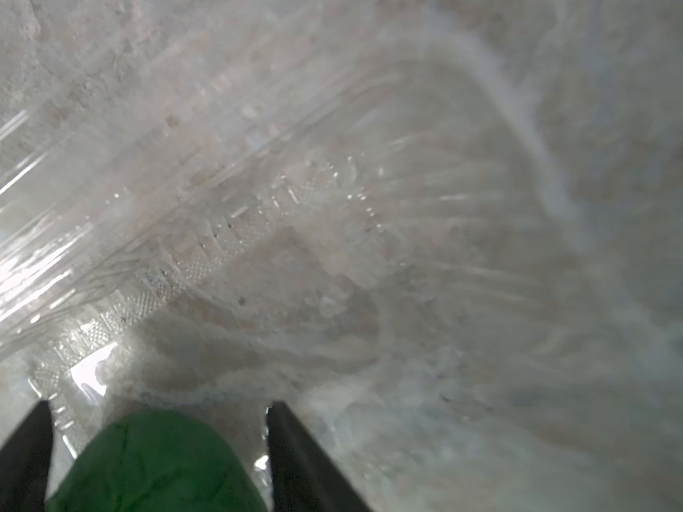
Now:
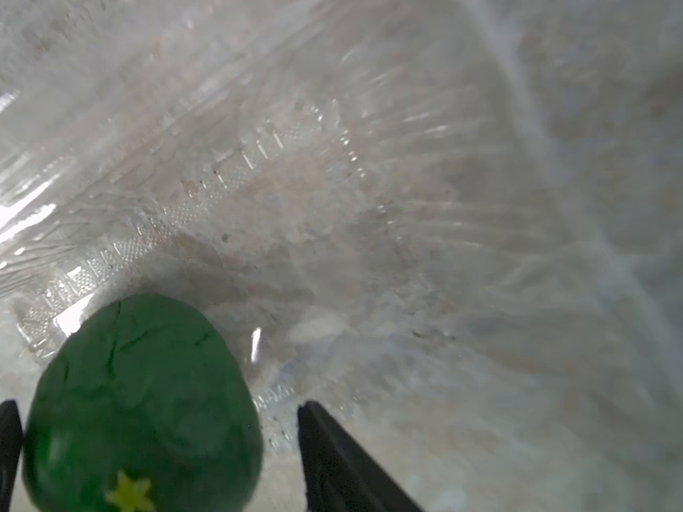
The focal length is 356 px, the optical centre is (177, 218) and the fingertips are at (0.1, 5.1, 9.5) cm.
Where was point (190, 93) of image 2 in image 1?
[208, 164]
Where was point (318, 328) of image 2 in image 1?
[342, 397]
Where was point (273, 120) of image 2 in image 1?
[289, 176]
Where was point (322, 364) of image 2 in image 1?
[348, 434]
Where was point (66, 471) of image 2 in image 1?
out of view
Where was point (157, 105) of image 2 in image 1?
[176, 175]
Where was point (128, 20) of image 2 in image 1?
[145, 91]
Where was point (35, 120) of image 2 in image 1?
[54, 187]
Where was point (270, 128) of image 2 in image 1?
[285, 184]
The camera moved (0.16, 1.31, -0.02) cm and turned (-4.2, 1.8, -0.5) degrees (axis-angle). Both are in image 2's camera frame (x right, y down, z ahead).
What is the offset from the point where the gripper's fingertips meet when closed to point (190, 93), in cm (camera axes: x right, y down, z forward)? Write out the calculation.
Match in image 1: (208, 164)
Lens distortion: small, but non-square pixels can throw off triangulation
Depth ≈ 13.4 cm
Right of the camera ≈ 0.5 cm
Down from the camera ≈ -4.4 cm
From the fingertips = (right, down, depth) - fingertips = (0.5, -4.4, 13.4) - (0.1, 5.1, 9.5) = (0.4, -9.5, 3.9) cm
Is that point where the fingertips would close? no
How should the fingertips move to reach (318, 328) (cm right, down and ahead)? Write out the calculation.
Match in image 1: (342, 397)
Lens distortion: small, but non-square pixels can throw off triangulation
Depth ≈ 14.3 cm
Right of the camera ≈ 5.7 cm
Down from the camera ≈ 4.1 cm
From the fingertips = (right, down, depth) - fingertips = (5.7, 4.1, 14.3) - (0.1, 5.1, 9.5) = (5.6, -1.0, 4.8) cm
Is that point where the fingertips would close? no
